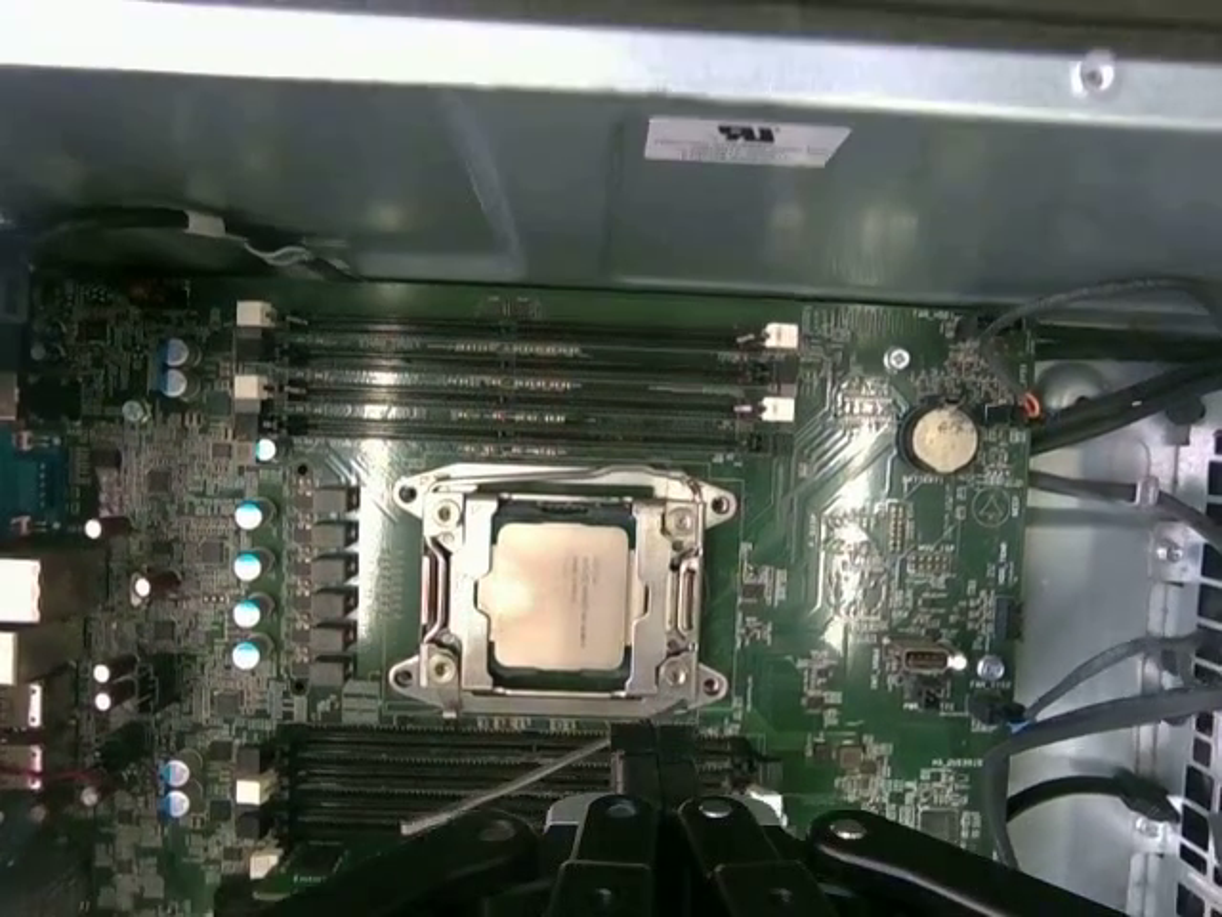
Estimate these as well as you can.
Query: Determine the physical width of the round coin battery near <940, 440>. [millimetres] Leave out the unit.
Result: 24
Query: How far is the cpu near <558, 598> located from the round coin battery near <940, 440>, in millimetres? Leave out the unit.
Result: 125
